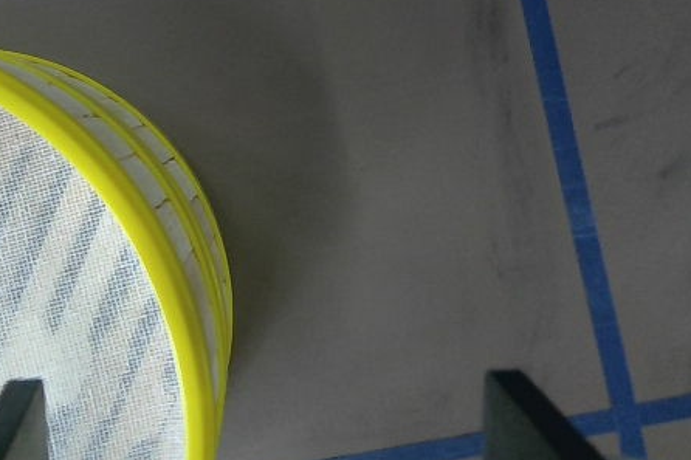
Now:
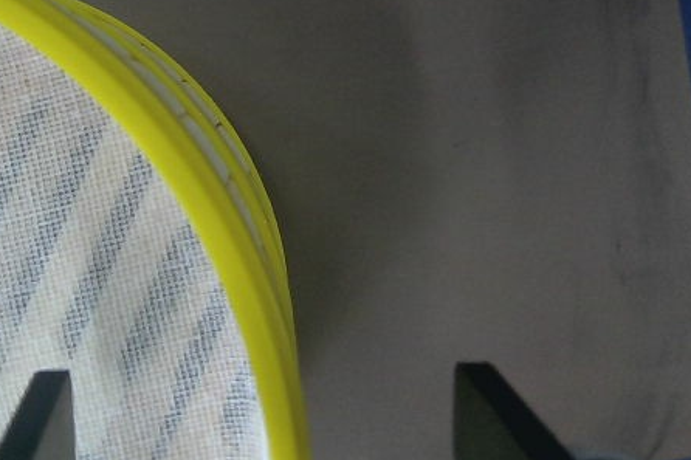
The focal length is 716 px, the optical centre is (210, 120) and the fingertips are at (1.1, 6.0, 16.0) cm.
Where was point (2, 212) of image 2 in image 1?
[1, 230]
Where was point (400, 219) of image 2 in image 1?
[321, 228]
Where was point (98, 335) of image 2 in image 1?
[72, 317]
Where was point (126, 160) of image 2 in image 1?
[89, 189]
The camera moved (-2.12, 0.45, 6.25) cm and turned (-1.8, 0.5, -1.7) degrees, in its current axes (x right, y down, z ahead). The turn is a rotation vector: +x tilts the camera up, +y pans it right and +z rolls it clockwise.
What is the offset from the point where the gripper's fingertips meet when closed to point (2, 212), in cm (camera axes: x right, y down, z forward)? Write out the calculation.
Same point in image 1: (1, 230)
Lens distortion: small
Corrected for the turn = (1, 230) rotated by (1.8, -0.5, 1.7) degrees = (-8, 201)
Shift in y = 201 - 212 = -11 px
Pixels from centre = 201 - 120 = 81 px
Depth = (focal length * move down - pixels from centre * move ahead) / shift = (716 * 0.45 - 81 * 6.25) / (-11) = (322.2 - 506.25) / (-11) = -184.05 / (-11) = 16.7 cm
Right of the camera = (x - centre x) * depth / focal length = (2 - 210) * 16.7 / 716 = -4.9 cm
Down from the camera = (y - centre y) * depth / focal length = (212 - 120) * 16.7 / 716 = 2.1 cm
From the fingertips = (right, down, depth) - fingertips = (-4.9, 2.1, 16.7) - (1.1, 6.0, 16.0) = (-6.0, -3.9, 0.7) cm
If I closed now, would that point be between the fingertips? no
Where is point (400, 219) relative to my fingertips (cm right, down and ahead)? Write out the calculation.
Same point in image 1: (321, 228)
Lens distortion: small
Corrected for the turn = (321, 228) rotated by (1.8, -0.5, 1.7) degrees = (311, 208)
Shift in x = 311 - 400 = -89 px
Pixels from centre = 311 - 210 = 101 px
Depth = (focal length * move right - pixels from centre * move ahead) / shift = (716 * (-2.12) - 101 * 6.25) / (-89) = (-1517.92 - 631.25) / (-89) = -2149.17 / (-89) = 24.1 cm
Right of the camera = (x - centre x) * depth / focal length = (400 - 210) * 24.1 / 716 = 6.4 cm
Down from the camera = (y - centre y) * depth / focal length = (219 - 120) * 24.1 / 716 = 3.3 cm
From the fingertips = (right, down, depth) - fingertips = (6.4, 3.3, 24.1) - (1.1, 6.0, 16.0) = (5.3, -2.7, 8.1) cm
If I closed now, would that point be between the fingertips? no
